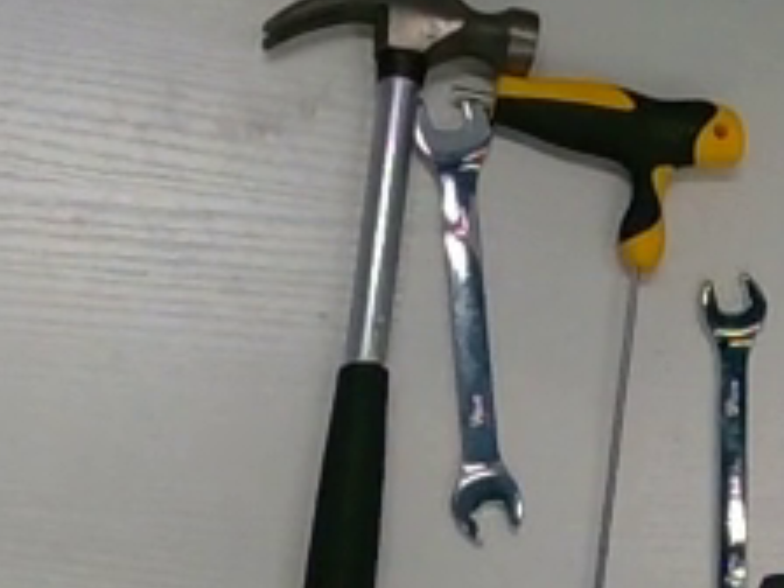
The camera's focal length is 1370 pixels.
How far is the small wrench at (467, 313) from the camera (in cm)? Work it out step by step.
True span ~ 11.3 cm
Endpoints: (452, 128), (484, 505)
Span in pixels = sqrt((484 - 452)**2 + (505 - 128)**2) = 378 px
Distance = focal length * true span / span in pixels = 1370 * 11.3 / 378 = 41.0 cm
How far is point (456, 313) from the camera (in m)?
0.41
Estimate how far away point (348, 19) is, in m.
0.41
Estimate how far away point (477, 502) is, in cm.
39.9
